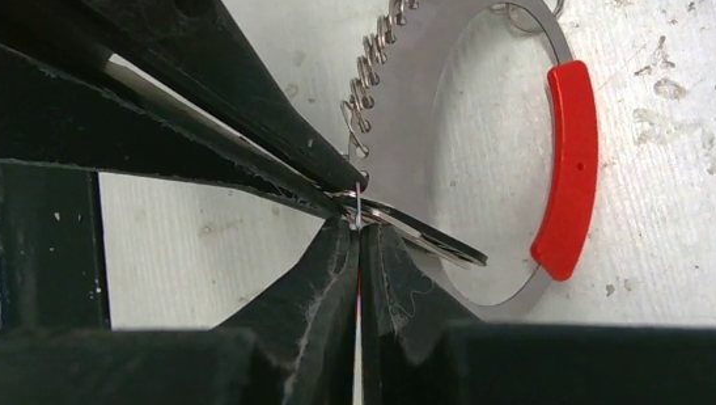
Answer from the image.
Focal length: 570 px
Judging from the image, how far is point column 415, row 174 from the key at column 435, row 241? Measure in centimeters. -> Around 2.6 cm, point to point.
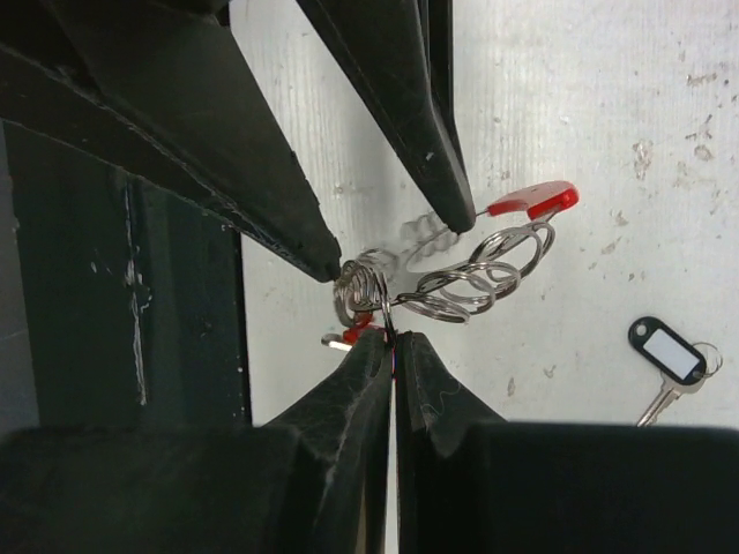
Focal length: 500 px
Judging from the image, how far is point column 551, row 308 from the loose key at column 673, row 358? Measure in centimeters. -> Around 7.4 cm, point to point.
